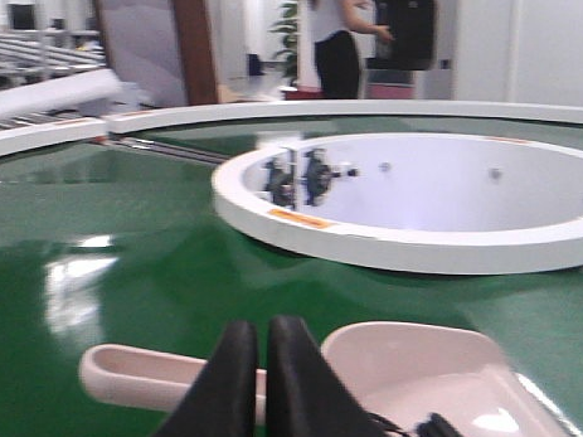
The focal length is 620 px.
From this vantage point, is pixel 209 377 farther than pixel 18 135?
No

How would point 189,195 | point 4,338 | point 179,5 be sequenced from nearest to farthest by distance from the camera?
point 4,338, point 189,195, point 179,5

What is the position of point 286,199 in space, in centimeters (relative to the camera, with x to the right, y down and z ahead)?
(-0.9, -3.1, 102.1)

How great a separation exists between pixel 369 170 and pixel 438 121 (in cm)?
51.0

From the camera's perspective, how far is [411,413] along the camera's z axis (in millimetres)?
417

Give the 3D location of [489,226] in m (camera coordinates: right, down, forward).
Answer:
(0.353, 0.013, 1.141)

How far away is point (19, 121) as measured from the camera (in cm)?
161.5

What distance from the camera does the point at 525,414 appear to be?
41.7cm

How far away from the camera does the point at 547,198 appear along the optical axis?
1.043m

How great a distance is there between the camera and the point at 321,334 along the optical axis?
52.1 centimetres

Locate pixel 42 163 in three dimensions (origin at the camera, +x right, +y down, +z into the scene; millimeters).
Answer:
(-456, -101, 1116)

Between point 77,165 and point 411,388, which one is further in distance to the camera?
point 77,165

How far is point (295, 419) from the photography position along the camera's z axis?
0.083 metres

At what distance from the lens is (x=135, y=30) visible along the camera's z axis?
6.767 ft

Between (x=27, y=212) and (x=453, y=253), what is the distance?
55.9 cm

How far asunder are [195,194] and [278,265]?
30.0cm

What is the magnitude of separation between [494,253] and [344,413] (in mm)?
572

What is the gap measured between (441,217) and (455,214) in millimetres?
25

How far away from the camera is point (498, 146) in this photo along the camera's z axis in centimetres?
112.0

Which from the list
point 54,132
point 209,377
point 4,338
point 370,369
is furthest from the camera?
point 54,132

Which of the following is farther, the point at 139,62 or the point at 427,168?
the point at 139,62

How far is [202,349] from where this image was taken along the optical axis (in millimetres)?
496

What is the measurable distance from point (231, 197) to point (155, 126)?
756 millimetres
